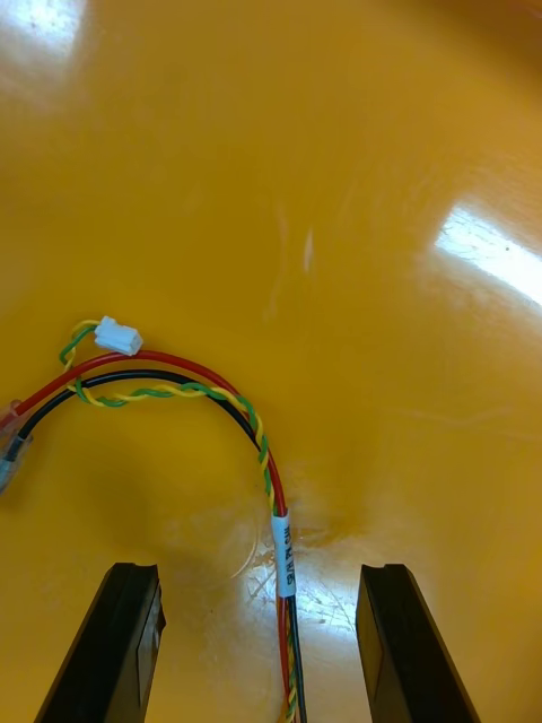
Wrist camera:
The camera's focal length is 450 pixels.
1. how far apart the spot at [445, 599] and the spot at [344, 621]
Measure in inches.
They're about 1.1 inches apart.
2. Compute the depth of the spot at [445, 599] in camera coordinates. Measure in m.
The camera is 0.122 metres from the spot at [445, 599].
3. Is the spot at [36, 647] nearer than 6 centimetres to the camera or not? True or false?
False
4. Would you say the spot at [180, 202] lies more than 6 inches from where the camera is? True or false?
False
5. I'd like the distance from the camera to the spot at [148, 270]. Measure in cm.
The camera is 9.4 centimetres from the spot at [148, 270].
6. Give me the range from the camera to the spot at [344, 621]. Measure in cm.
12.2 centimetres, roughly.
